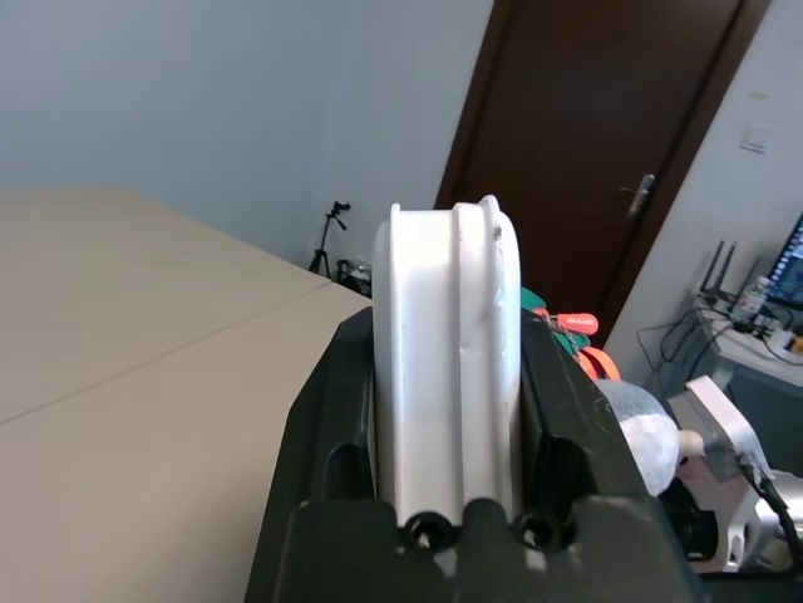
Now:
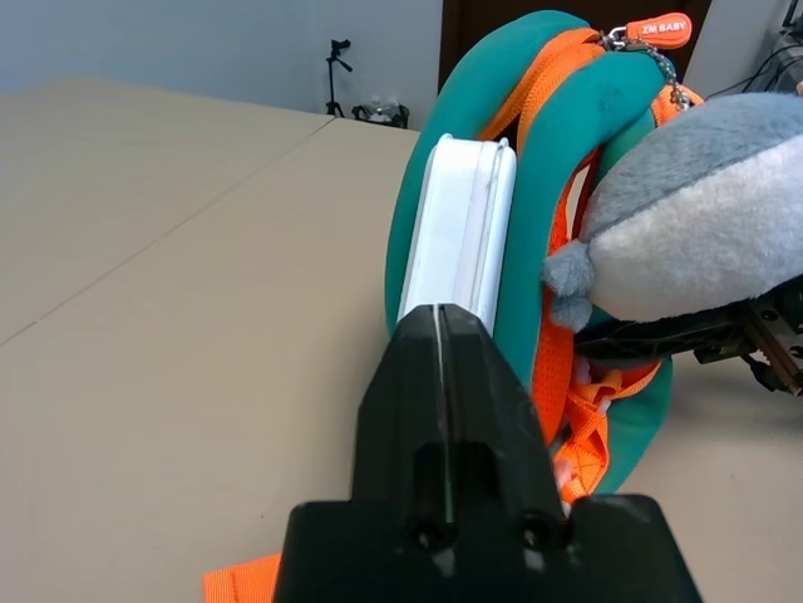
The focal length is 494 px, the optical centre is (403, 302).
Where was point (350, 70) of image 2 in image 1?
[344, 229]
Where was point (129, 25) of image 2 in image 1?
[169, 149]
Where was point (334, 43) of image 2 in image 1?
[336, 204]
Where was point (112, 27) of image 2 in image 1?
[154, 147]
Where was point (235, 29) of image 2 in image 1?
[256, 173]
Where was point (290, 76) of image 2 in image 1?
[290, 220]
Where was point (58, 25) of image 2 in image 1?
[109, 136]
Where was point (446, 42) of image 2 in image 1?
hidden
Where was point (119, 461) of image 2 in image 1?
[100, 565]
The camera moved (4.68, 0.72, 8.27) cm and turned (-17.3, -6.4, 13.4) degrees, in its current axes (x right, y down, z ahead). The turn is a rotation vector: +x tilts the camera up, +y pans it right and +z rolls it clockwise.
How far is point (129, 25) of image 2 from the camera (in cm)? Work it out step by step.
Match in image 1: (169, 149)
Lens distortion: small
Without the rotation = (169, 149) rotated by (17.3, 6.4, -13.4) degrees = (159, 39)
Disparity in x = 159 - 129 = 30 px
Pixels from centre = 159 - 403 = -244 px
Depth = (focal length * move right - pixels from centre * move ahead) / disparity = (494 * 4.68 - (-244) * 8.27) / 30 = (2311.92 - (-2017.88)) / 30 = 4329.8 / 30 = 144.3 cm
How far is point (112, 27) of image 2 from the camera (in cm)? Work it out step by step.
Match in image 1: (154, 147)
Lens distortion: small
Without the rotation = (154, 147) rotated by (17.3, 6.4, -13.4) degrees = (144, 42)
Disparity in x = 144 - 112 = 32 px
Pixels from centre = 144 - 403 = -259 px
Depth = (focal length * move right - pixels from centre * move ahead) / disparity = (494 * 4.68 - (-259) * 8.27) / 32 = (2311.92 - (-2141.93)) / 32 = 4453.85 / 32 = 139.2 cm
